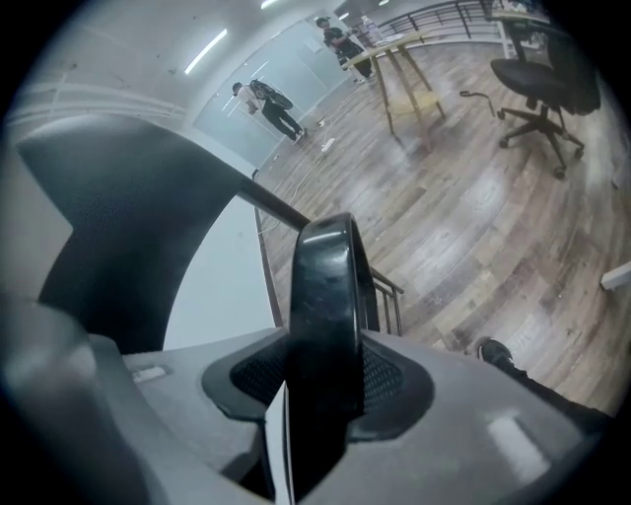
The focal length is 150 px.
sensor-to-point x=392, y=131 distance (m): 1.023
point x=362, y=155 depth estimate (m): 1.190
point x=262, y=235 or point x=423, y=163 farther away: point x=262, y=235
point x=443, y=290 z distance from camera (m): 0.540
estimated 3D distance, point x=383, y=266 to point x=262, y=235 (m): 1.631
